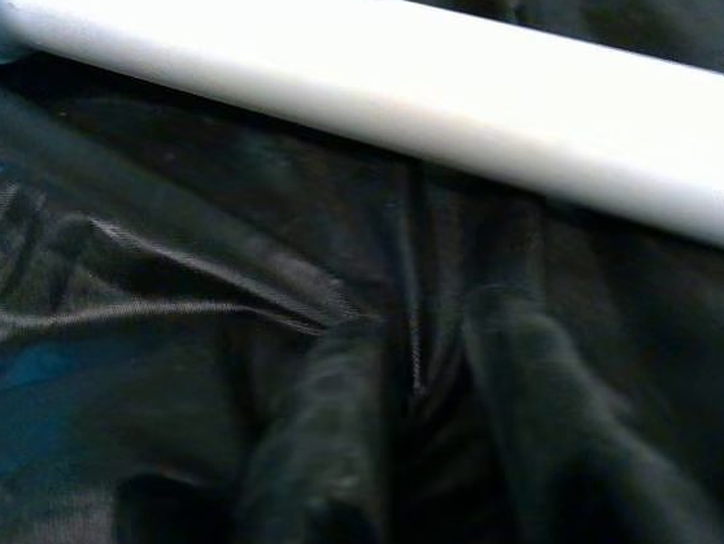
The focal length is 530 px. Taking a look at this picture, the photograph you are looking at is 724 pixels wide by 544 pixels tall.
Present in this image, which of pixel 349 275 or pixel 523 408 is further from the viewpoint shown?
pixel 349 275

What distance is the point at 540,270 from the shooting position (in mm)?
97

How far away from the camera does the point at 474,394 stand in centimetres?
9.0

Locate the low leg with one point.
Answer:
[484,92]

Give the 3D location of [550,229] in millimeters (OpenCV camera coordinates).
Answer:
(38, -9, 103)

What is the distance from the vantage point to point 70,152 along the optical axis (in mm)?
112

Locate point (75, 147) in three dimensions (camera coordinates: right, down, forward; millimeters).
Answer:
(-60, -26, 112)

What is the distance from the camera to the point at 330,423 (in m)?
0.06

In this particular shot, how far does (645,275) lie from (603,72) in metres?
0.04

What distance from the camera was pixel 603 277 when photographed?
9.9 centimetres

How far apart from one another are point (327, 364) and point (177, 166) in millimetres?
68

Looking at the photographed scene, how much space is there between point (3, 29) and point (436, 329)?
0.10 meters

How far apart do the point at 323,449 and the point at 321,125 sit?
6.5 centimetres

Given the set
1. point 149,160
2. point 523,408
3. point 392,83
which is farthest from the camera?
point 149,160

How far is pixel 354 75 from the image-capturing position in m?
0.09

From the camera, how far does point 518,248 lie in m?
0.10

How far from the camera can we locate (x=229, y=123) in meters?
0.12
